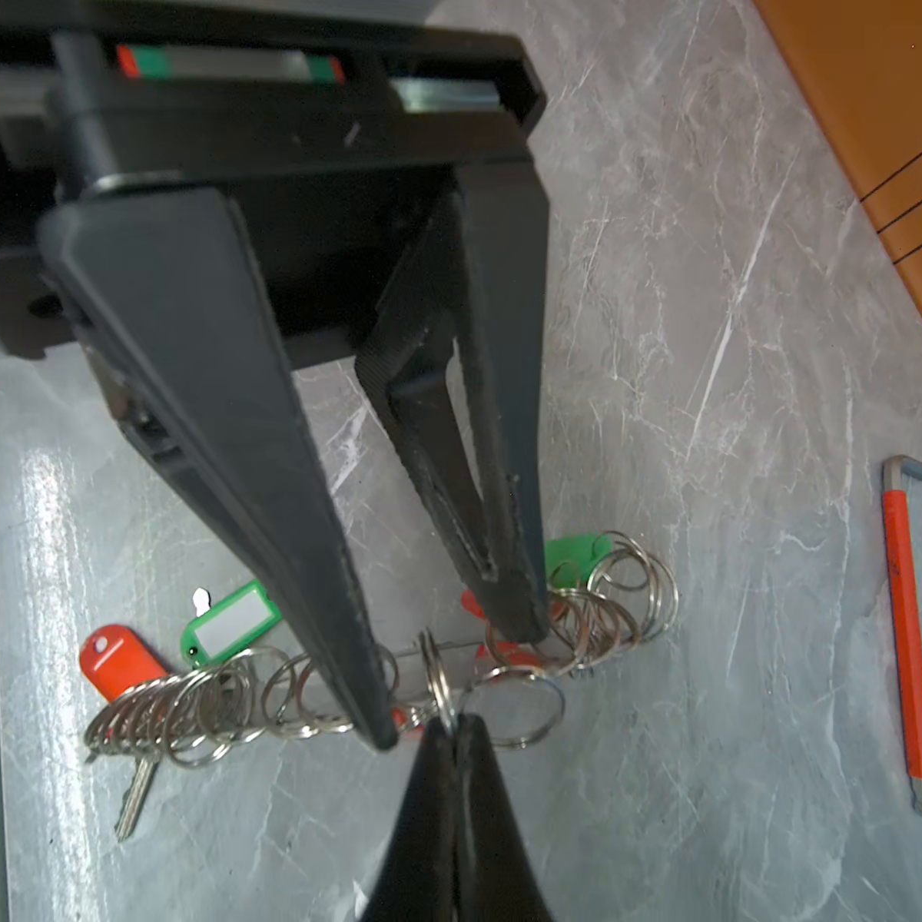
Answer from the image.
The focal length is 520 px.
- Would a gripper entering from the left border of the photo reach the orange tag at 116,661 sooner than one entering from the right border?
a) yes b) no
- a) yes
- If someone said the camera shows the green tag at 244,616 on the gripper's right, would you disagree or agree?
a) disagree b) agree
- a) disagree
